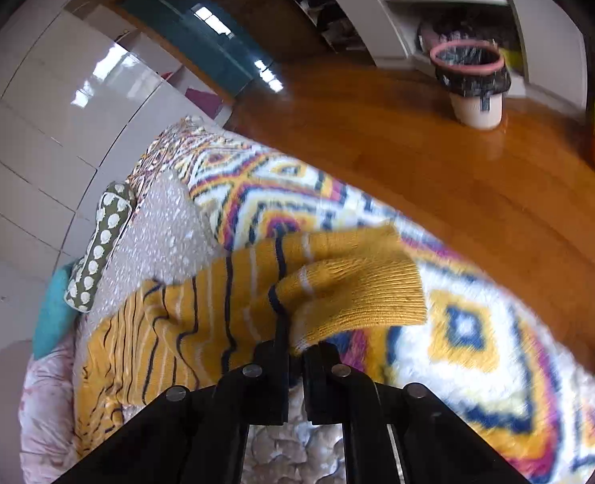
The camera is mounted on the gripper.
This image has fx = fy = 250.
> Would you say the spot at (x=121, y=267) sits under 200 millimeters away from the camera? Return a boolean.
false
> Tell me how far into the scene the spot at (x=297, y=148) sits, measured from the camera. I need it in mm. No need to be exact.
1261
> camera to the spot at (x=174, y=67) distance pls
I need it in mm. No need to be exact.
1651
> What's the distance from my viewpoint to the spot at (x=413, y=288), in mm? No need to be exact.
102
